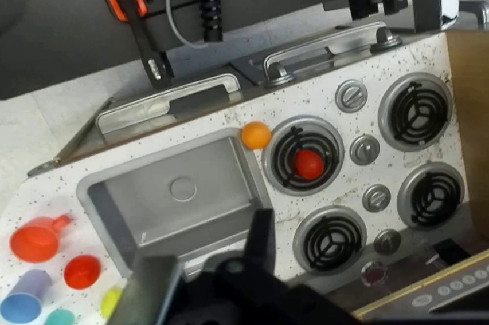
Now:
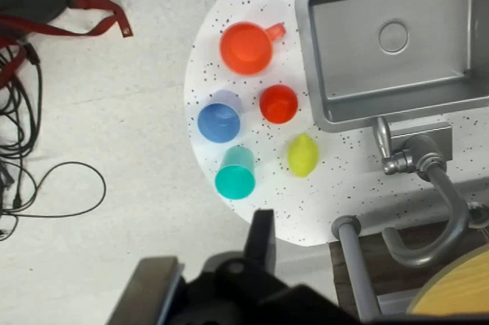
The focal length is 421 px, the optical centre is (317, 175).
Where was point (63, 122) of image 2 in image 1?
out of view
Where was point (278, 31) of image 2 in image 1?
[64, 220]
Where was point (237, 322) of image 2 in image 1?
on the gripper
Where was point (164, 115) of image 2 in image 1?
hidden
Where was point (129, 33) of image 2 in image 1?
out of view
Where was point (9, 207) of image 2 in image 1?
out of view
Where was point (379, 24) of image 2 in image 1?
[168, 182]
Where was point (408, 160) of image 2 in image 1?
hidden
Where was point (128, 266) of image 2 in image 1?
out of view
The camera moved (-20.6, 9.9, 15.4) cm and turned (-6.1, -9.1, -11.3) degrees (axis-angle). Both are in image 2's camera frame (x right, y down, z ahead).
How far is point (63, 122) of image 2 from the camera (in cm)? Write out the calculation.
Match in image 1: out of view, so can't triangulate
Depth ≈ 109.3 cm
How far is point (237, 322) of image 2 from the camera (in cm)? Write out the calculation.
Match in image 1: it moves with the camera, so can't triangulate
Depth ≈ 11.5 cm
